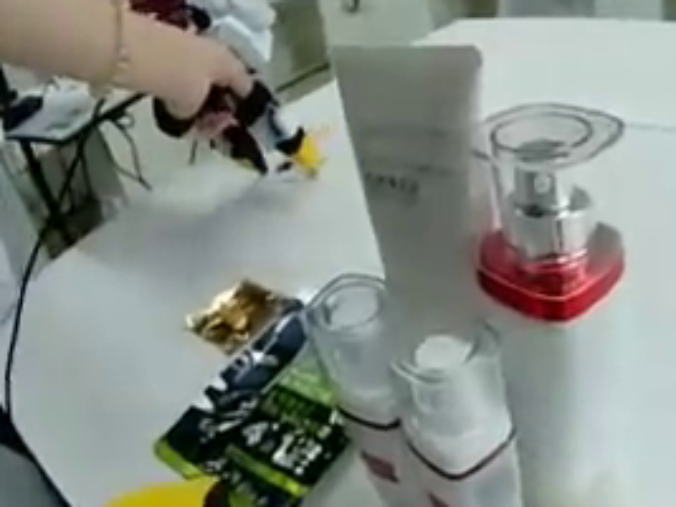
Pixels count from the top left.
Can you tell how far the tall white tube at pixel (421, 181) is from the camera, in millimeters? 164
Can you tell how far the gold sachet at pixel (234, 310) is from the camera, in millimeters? 397
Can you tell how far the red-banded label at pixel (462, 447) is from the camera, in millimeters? 142
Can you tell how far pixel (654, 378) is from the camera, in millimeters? 239
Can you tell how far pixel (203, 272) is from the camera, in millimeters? 459
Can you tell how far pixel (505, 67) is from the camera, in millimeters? 765
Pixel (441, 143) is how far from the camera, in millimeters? 151
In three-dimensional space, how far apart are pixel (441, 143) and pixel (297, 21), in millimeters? 4017
